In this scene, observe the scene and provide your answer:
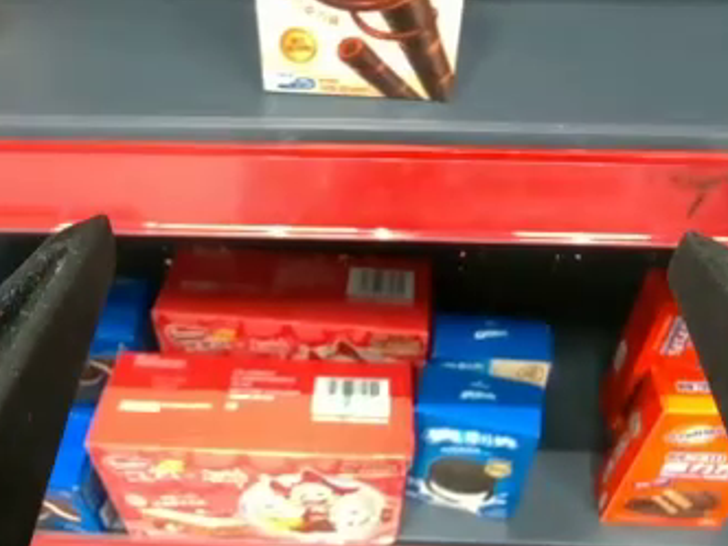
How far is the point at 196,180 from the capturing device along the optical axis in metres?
0.297

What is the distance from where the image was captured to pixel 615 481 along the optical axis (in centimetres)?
58.3

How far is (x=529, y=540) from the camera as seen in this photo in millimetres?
595

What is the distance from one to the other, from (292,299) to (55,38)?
0.272 meters

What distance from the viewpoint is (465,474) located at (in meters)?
0.570

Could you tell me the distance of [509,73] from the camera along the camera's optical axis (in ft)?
1.097

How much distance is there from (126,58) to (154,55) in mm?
13

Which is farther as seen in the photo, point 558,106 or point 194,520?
point 194,520

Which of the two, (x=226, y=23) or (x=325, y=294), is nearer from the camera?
(x=226, y=23)

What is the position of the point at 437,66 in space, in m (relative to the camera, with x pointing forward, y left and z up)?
(0.304, -0.030, 0.086)

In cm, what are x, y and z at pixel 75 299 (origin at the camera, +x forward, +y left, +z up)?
(10.4, 4.3, -0.4)

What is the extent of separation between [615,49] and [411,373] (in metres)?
0.269

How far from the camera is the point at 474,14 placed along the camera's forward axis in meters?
0.369

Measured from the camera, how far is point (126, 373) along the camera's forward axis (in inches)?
20.43

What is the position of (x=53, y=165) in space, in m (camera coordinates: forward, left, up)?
(0.298, 0.131, 0.045)

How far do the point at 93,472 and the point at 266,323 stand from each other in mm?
182

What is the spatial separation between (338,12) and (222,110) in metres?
0.064

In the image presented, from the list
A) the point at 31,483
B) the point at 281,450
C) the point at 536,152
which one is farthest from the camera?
the point at 281,450

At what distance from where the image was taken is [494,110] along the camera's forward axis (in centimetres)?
31.2

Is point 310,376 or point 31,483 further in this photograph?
point 310,376

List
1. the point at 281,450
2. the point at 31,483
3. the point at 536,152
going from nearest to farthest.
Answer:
1. the point at 31,483
2. the point at 536,152
3. the point at 281,450

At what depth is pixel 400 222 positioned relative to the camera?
0.302m

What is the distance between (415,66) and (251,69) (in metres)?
0.079
